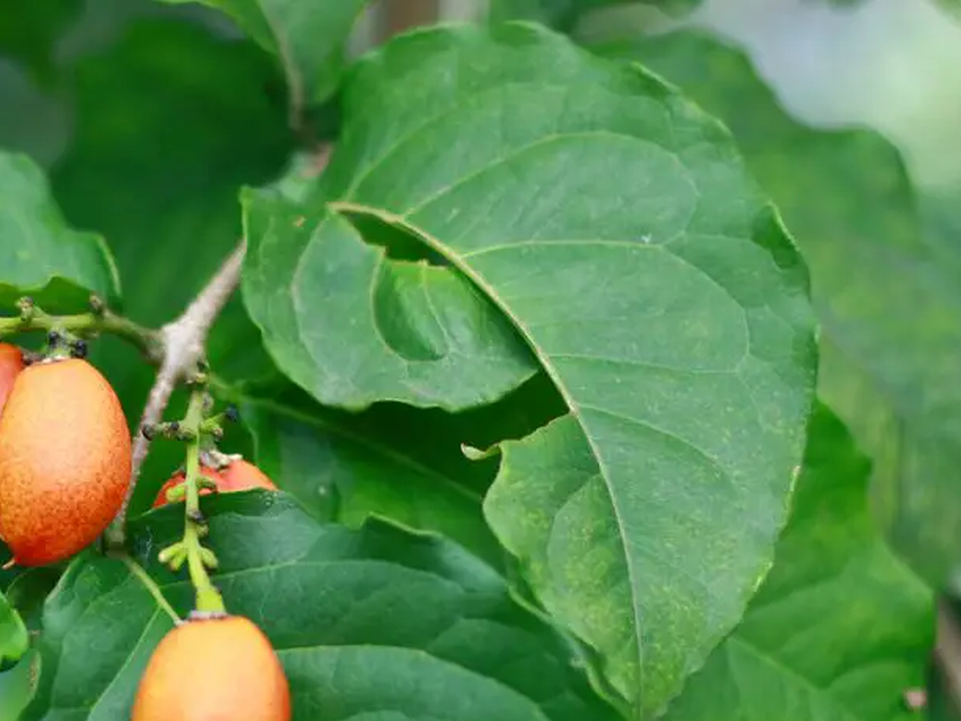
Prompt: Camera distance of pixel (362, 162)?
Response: 29.4 cm.

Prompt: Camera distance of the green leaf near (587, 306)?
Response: 26.5 cm.

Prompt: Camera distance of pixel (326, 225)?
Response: 28.7 cm.

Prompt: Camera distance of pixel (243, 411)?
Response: 29.5 cm.

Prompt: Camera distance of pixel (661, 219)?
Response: 27.0 cm.

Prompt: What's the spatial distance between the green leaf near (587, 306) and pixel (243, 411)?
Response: 5.0 cm.

